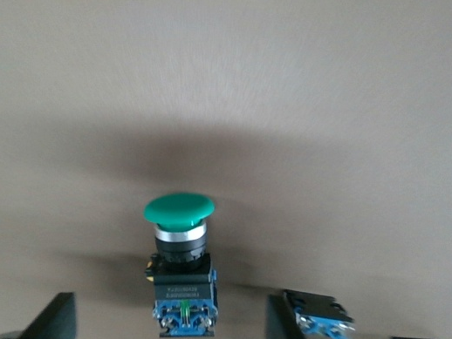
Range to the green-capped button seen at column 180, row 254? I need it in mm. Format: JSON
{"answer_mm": 184}

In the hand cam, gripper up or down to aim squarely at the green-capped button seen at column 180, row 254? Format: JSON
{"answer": "up"}

